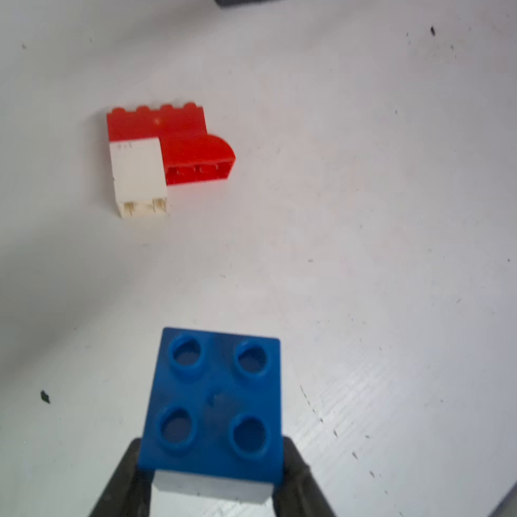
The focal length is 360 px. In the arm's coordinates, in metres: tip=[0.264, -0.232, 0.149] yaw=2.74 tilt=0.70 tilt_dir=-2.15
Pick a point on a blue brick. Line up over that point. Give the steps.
Blue brick: at (214, 407)
Where the gripper would land: (214, 454)
Gap right in the picture ≈ -0.001 m
Gap up in the picture ≈ 0.014 m
Picture right, in the arm's axes = (cos(yaw), sin(yaw)) = (cos(2.74), sin(2.74)) = (-0.920, 0.391)
Picture up, in the arm's axes = (-sin(yaw), cos(yaw)) = (-0.391, -0.920)
Move = gap right · picture right + gap up · picture up = -0.001 · (-0.920, 0.391) + 0.014 · (-0.391, -0.920) = (-0.005, -0.013) m
Goal = tip + move = (0.264, -0.232) + (-0.005, -0.013) = (0.259, -0.245) m
Length of the move = √((-0.005)² + (-0.013)²) = 0.014 m
Lined up before moving (within 0.02 m)? 0.014 < 0.02, so yes
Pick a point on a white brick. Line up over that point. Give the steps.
White brick: at (140, 174)
Where the gripper would land: (214, 454)
Gap right in the picture ≈ -0.030 m
Gap up in the picture ≈ 0.122 m
Picture right, in the arm's axes = (cos(yaw), sin(yaw)) = (cos(2.74), sin(2.74)) = (-0.920, 0.391)
Picture up, in the arm's axes = (-sin(yaw), cos(yaw)) = (-0.391, -0.920)
Move = gap right · picture right + gap up · picture up = -0.030 · (-0.920, 0.391) + 0.122 · (-0.391, -0.920) = (-0.020, -0.124) m
Goal = tip + move = (0.264, -0.232) + (-0.020, -0.124) = (0.244, -0.356) m
Length of the move = √((-0.020)² + (-0.124)²) = 0.126 m
Lined up before moving (within 0.02 m)? 0.126 ≥ 0.02, so no
